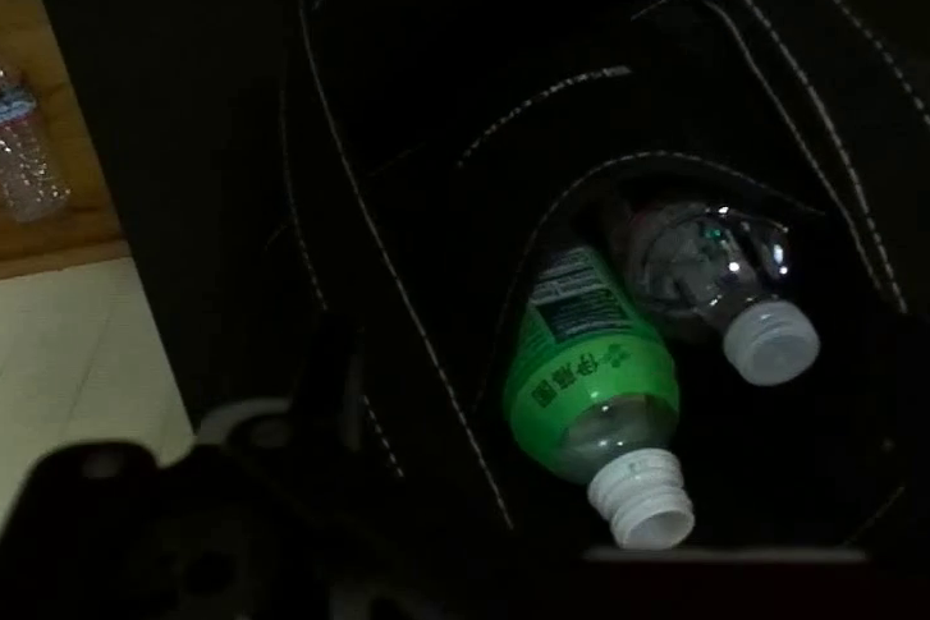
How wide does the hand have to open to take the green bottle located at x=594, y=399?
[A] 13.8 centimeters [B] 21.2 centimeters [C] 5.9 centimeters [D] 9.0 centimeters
C
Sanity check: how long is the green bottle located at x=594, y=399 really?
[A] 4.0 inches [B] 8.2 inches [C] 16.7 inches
A
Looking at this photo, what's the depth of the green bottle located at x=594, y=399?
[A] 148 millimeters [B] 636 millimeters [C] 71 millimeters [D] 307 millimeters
D
